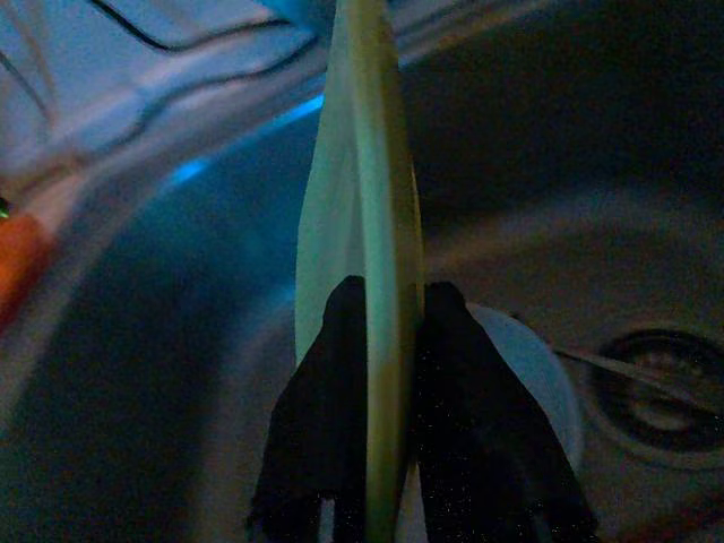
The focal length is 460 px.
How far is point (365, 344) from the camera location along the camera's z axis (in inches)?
2.84

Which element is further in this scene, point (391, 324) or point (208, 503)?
point (208, 503)

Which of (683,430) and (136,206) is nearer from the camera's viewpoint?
(683,430)

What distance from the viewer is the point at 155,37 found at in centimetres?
35.8

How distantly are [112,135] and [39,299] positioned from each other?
17.9 centimetres

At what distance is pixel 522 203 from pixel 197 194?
259 mm

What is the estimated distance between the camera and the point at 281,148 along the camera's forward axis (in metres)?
0.335

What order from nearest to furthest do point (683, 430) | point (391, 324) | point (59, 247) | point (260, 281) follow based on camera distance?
point (391, 324), point (683, 430), point (59, 247), point (260, 281)

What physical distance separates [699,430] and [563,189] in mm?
187

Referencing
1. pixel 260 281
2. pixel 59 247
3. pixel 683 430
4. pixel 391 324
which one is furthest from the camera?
pixel 260 281

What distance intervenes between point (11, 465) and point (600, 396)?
0.368m

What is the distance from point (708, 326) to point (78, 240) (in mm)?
449

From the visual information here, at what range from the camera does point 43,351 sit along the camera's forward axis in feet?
0.948

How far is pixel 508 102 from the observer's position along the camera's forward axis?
308mm

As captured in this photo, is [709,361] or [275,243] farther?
[275,243]

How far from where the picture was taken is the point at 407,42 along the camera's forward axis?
1.011 feet

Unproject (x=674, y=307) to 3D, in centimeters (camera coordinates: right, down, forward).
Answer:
(22.0, 3.1, 31.5)

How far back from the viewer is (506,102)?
12.14 inches

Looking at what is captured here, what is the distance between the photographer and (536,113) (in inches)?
12.27

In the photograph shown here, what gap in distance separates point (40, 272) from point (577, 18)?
0.393 meters

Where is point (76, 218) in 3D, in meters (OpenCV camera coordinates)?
(-0.224, -0.035, 0.357)

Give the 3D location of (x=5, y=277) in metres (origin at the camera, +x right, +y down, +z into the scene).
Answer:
(-0.247, 0.010, 0.314)

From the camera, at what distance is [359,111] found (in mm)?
64
